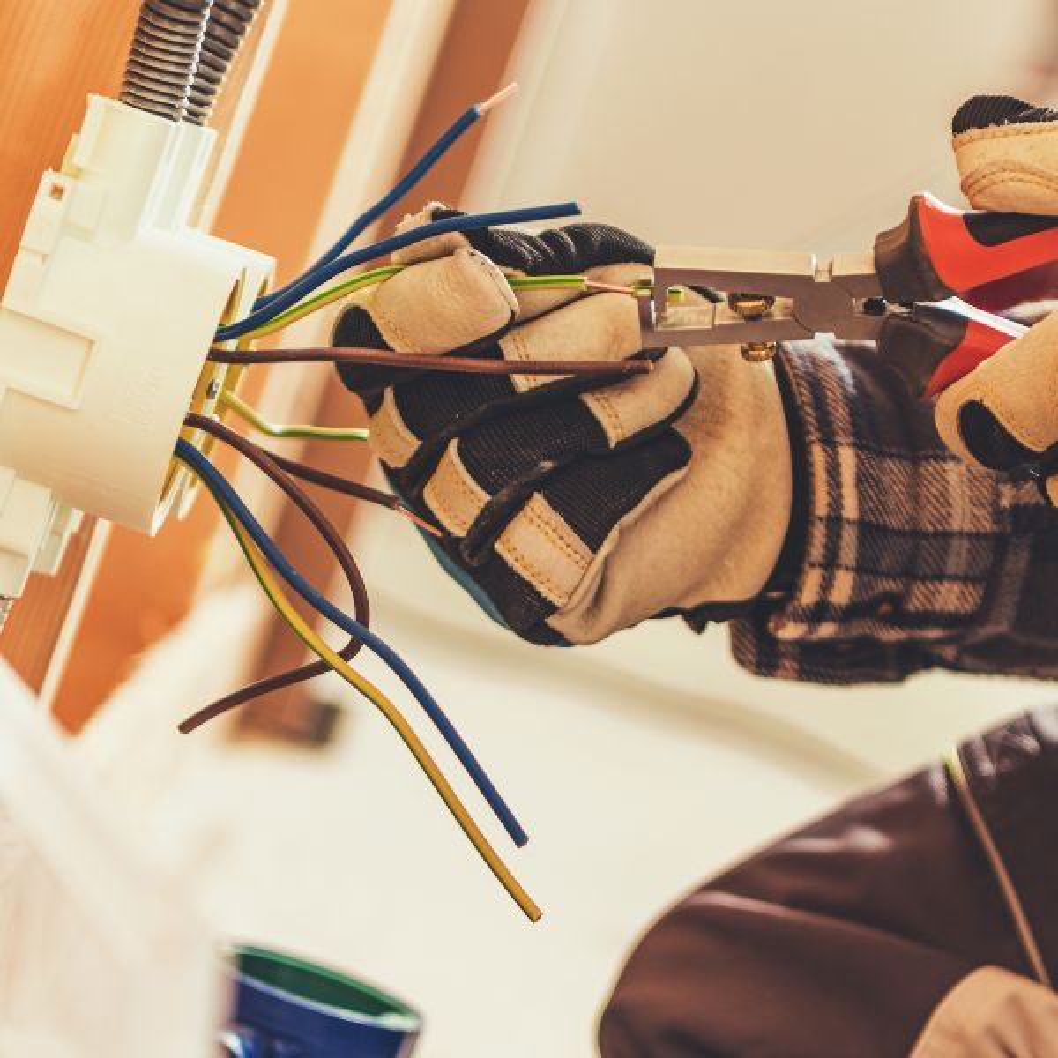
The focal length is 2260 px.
Prompt: Determine the distance from the yellow wire at pixel (388, 715) to the tan leather work glove at pixel (570, 445). Give it in inches. Roughly is fine.
Response: 3 inches

Prompt: Please tell me the depth of the yellow wire at pixel (388, 715) as seen from the camera. Give it in inches. Roughly is fine.
Response: 21 inches

Prompt: Depth estimate for the brown wire at pixel (432, 362), please. Give it in inches. Roughly is fine.
Response: 21 inches

Prompt: Looking at this photo, what's the depth of the blue wire at pixel (353, 632)? Give it in inches. Roughly is fine.
Response: 21 inches

